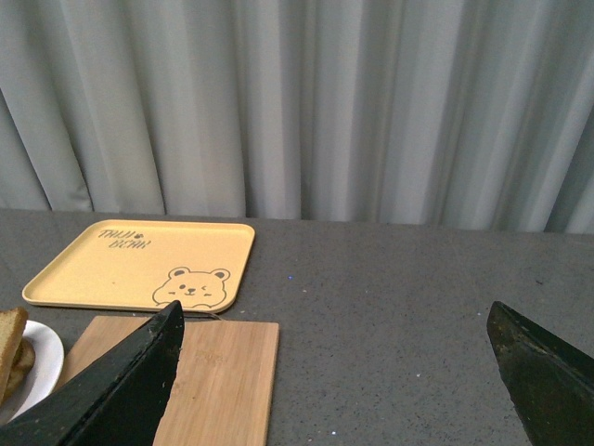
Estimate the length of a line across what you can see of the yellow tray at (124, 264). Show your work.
True span ~ 31.2 cm
Opposite edges: (51, 262), (243, 269)
Apparent span = sqrt((243 - 51)**2 + (269 - 262)**2) = 192 px
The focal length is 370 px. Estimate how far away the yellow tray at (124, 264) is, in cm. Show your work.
Distance = focal length * true span / apparent span = 370 * 31.2 / 192 = 60.1 cm
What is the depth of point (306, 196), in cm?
74.6
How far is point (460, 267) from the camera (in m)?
0.60
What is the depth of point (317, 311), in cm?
50.8
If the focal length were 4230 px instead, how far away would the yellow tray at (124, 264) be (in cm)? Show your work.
Distance = focal length * true span / apparent span = 4230 * 31.2 / 192 = 687.4 cm
